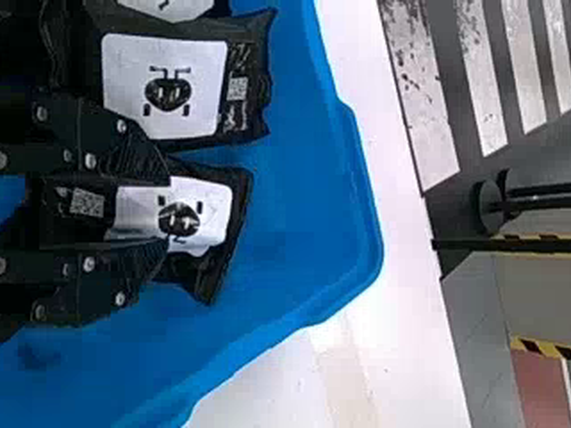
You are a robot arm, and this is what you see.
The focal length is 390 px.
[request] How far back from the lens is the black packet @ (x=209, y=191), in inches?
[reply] ~8.2in
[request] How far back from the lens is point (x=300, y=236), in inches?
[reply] ~11.3in
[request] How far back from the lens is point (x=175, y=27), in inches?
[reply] ~7.7in
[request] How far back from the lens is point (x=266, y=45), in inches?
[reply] ~9.7in
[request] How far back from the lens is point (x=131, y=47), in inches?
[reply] ~7.1in
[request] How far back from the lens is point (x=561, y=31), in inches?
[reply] ~136.2in
